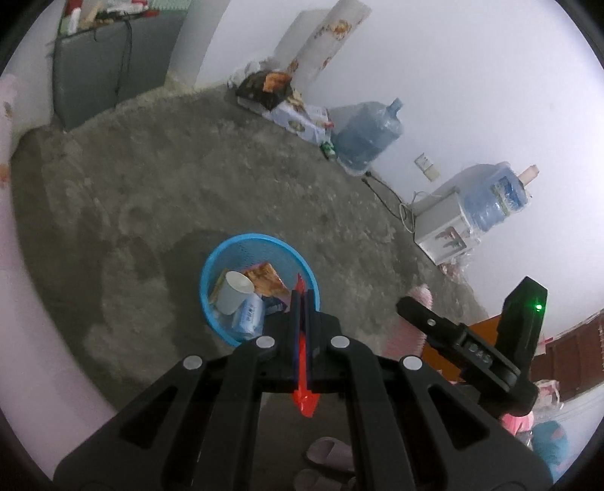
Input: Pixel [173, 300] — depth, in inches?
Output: Roughly 20.5 inches
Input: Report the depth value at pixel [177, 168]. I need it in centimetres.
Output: Roughly 69.1 centimetres
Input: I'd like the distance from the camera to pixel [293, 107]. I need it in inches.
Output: Roughly 42.1 inches
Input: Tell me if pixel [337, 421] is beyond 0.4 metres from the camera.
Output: Yep
